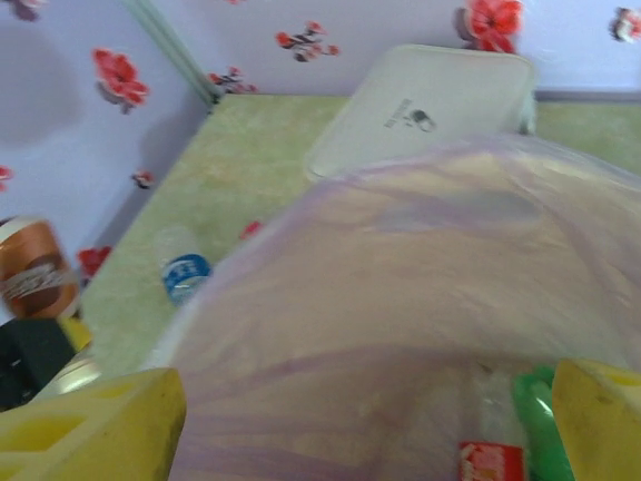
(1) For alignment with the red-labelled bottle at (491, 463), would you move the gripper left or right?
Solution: right
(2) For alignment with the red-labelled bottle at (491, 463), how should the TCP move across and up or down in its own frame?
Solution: right 10.0 centimeters; down 24.1 centimeters
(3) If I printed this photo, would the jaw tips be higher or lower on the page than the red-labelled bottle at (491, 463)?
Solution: higher
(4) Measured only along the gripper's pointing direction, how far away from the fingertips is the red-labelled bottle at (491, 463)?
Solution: 15.1 centimeters
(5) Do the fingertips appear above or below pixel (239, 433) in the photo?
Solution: above
